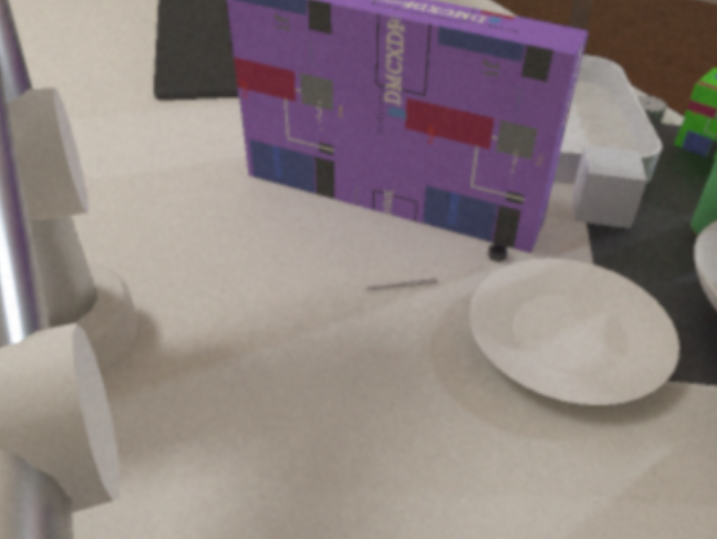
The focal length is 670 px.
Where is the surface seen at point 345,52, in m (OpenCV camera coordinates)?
(-0.009, -0.178, 0.563)

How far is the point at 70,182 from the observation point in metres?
0.40

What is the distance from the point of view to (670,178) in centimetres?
70.4

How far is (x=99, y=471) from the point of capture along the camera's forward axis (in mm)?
260

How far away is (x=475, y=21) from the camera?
20.68 inches

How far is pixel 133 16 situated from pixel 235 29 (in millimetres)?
498

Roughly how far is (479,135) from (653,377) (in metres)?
0.24

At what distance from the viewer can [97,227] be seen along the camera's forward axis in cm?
62.1

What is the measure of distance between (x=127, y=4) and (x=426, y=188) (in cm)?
67.7

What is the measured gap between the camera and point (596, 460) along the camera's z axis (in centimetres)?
42.4

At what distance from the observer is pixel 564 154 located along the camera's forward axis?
0.67m

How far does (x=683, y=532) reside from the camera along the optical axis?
38.2 cm

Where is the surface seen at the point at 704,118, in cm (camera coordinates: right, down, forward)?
(39.1, -17.2, 72.5)

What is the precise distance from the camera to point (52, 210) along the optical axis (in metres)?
0.42

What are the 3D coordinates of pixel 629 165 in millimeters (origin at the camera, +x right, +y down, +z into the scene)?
(257, -99, 616)
